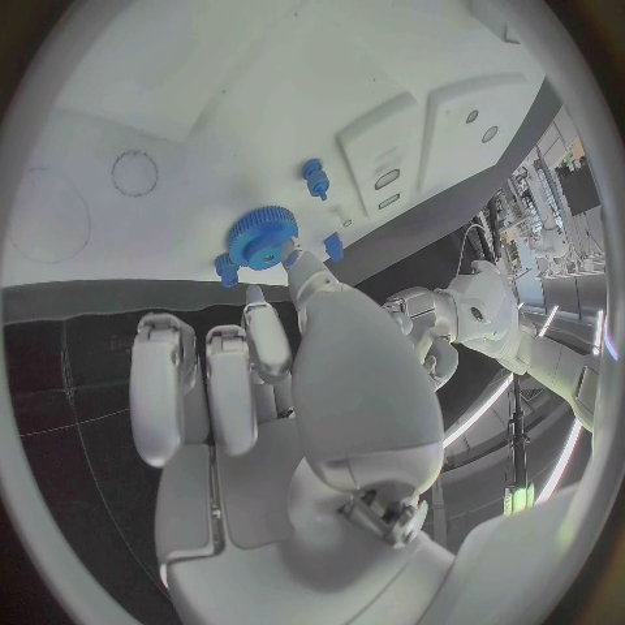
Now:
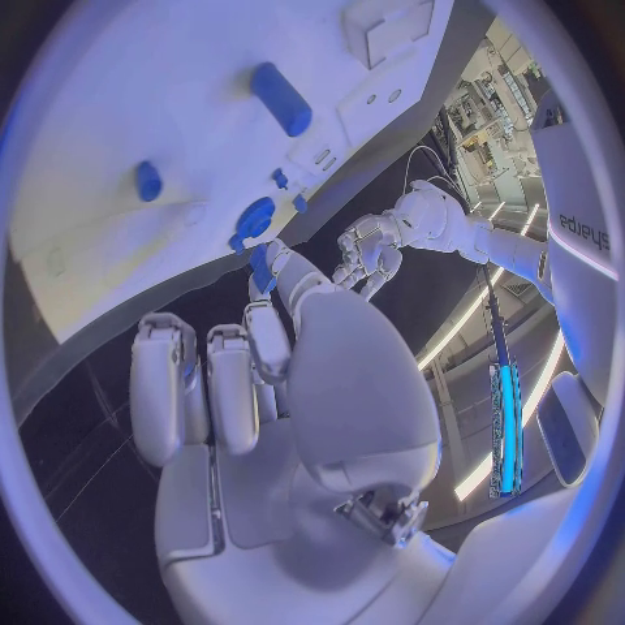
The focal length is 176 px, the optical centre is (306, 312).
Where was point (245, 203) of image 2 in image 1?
[252, 201]
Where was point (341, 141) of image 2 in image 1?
[415, 168]
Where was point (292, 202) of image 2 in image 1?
[323, 241]
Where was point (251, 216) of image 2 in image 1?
[256, 231]
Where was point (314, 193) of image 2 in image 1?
[356, 240]
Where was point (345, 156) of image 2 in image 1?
[407, 203]
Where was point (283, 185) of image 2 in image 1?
[319, 190]
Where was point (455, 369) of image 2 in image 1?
[453, 470]
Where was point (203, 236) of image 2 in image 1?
[166, 231]
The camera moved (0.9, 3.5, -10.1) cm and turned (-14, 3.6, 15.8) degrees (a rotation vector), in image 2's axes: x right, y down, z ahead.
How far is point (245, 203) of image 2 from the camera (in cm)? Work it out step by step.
Match in image 1: (252, 201)
Lens distortion: too large to triangulate
Estimated depth ≈ 19.0 cm
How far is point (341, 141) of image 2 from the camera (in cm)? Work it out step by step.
Match in image 1: (415, 168)
Lens distortion: too large to triangulate
Estimated depth ≈ 20.0 cm
